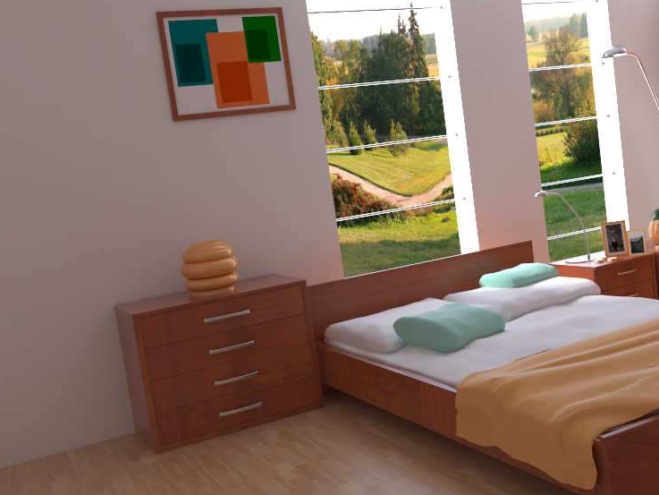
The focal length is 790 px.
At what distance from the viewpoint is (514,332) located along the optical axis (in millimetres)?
3355

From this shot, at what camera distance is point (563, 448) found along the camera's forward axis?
2260 millimetres

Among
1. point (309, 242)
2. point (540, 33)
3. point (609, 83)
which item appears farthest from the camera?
point (540, 33)

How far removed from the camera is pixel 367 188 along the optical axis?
6.62 meters

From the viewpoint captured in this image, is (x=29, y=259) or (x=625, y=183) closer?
(x=29, y=259)

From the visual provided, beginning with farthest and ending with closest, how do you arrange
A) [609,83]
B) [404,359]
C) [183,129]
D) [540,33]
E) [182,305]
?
[540,33]
[609,83]
[183,129]
[182,305]
[404,359]

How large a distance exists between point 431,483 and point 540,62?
5.02m

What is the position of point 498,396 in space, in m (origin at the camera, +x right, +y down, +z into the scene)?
(0.55, 0.48, 2.55)

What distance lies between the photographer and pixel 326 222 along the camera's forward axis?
4.20m

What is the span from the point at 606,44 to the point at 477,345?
2.76m

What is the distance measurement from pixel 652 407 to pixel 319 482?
121 cm

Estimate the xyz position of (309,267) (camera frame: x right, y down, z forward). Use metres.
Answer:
(-0.10, 0.10, 4.17)

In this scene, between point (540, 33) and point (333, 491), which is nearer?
point (333, 491)

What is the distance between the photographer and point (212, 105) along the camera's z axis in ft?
12.9

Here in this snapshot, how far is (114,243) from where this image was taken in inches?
147

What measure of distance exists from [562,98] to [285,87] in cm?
365

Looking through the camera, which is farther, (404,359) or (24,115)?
(24,115)

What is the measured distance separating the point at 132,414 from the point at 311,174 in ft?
4.91

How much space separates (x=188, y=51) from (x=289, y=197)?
872 millimetres

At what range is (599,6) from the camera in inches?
199

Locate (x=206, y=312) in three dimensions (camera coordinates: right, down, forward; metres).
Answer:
(-0.54, 0.29, 3.52)

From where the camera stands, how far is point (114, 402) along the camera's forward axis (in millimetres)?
3761

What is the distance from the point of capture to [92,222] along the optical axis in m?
3.69
